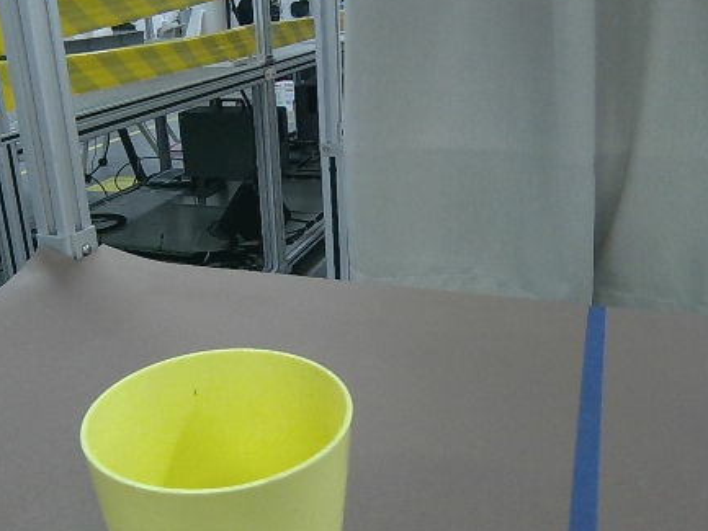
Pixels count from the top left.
Q: I'd like to know the distance between the surface at (699,334) and the surface at (627,62). I need it in inches.
A: 24.6 in
Q: What depth would a depth sensor at the camera report for the surface at (595,366), in inches?
A: 16.9 in
Q: Along the viewing direction, how far away is the surface at (149,505), in inches?
A: 7.6 in
Q: What distance separates the surface at (700,410) from the camera, in inches?
A: 15.2 in
Q: Tell which is farther away: the surface at (627,62) or the surface at (699,334).
A: The surface at (627,62)
